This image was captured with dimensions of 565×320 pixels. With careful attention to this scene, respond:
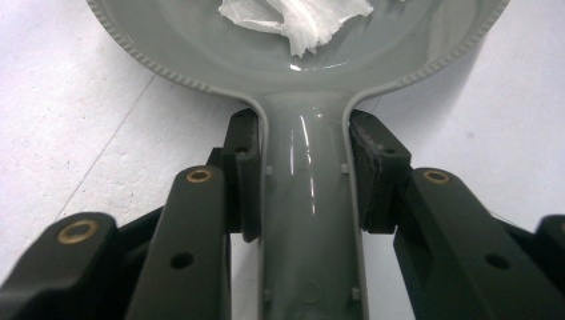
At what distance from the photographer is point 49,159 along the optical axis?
0.402ft

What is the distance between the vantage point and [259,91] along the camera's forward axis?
0.11m

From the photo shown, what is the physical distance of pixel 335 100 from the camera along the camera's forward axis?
10.5cm

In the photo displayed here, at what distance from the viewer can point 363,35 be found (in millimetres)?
124

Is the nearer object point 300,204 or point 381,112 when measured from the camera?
point 300,204

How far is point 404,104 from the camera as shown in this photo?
0.12m

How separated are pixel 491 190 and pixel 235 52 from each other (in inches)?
4.74

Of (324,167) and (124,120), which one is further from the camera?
(124,120)

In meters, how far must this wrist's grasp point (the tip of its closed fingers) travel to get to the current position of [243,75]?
0.04

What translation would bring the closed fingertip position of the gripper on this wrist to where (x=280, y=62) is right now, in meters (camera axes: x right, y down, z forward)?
(-0.006, -0.037, 0.016)

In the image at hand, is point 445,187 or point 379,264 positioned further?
point 379,264

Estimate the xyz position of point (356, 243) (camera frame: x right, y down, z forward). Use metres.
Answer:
(0.021, 0.024, 0.084)

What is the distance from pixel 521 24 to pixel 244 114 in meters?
0.13

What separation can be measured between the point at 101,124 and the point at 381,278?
0.433 ft

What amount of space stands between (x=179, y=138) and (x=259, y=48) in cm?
5.2

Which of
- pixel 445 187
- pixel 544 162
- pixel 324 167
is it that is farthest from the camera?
pixel 544 162

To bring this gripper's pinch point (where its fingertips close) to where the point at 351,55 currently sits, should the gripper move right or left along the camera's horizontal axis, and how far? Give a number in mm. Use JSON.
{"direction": "right", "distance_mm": 24}

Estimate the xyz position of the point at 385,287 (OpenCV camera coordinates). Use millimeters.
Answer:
(39, 48, 109)

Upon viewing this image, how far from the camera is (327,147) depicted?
0.09 metres

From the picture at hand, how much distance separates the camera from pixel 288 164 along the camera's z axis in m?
0.09

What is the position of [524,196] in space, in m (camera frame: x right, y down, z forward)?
(0.096, 0.015, 0.115)

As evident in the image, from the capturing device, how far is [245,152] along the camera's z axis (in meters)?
0.08

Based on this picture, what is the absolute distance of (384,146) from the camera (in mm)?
81

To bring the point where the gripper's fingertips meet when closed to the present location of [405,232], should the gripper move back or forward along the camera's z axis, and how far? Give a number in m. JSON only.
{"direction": "back", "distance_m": 0.033}

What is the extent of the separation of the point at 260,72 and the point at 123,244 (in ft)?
0.28

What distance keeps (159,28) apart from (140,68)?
0.02m

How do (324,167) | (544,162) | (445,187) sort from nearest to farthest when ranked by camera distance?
(445,187) → (324,167) → (544,162)
